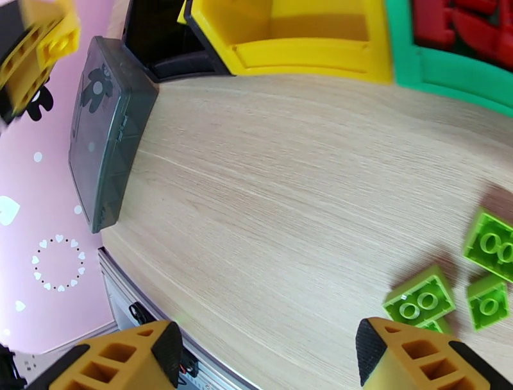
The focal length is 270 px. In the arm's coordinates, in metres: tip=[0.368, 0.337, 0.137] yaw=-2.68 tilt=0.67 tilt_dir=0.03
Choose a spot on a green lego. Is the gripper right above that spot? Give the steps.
Green lego: at (424, 298)
Spot straight below the gripper: (366, 237)
Offset right in the picture ≈ 0.054 m
Offset up in the picture ≈ -0.030 m
Picture right, in the arm's axes = (cos(yaw), sin(yaw)) = (cos(-2.68), sin(-2.68)) = (-0.895, -0.445)
Picture up, in the arm's axes = (-sin(yaw), cos(yaw)) = (0.445, -0.895)
Move = offset right × picture right + offset up × picture up = 0.054 × (-0.895, -0.445) + (-0.030) × (0.445, -0.895) = (-0.062, 0.003) m
New position = tip + move = (0.368, 0.337) + (-0.062, 0.003) = (0.306, 0.340) m
Distance to move = √((-0.062)² + 0.003²) = 0.062 m
Lined up (within 0.02 m)? 0.062 ≥ 0.02, so no
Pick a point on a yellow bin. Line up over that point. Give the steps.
Yellow bin: at (260, 31)
Spot straight below the gripper: (366, 237)
Offset right in the picture ≈ -0.080 m
Offset up in the picture ≈ 0.162 m
Picture right, in the arm's axes = (cos(yaw), sin(yaw)) = (cos(-2.68), sin(-2.68)) = (-0.895, -0.445)
Picture up, in the arm's axes = (-sin(yaw), cos(yaw)) = (0.445, -0.895)
Move = offset right × picture right + offset up × picture up = -0.080 × (-0.895, -0.445) + 0.162 × (0.445, -0.895) = (0.144, -0.109) m
New position = tip + move = (0.368, 0.337) + (0.144, -0.109) = (0.512, 0.228) m
Distance to move = √(0.144² + (-0.109)²) = 0.181 m
Lined up before moving (within 0.02 m)? 0.181 ≥ 0.02, so no
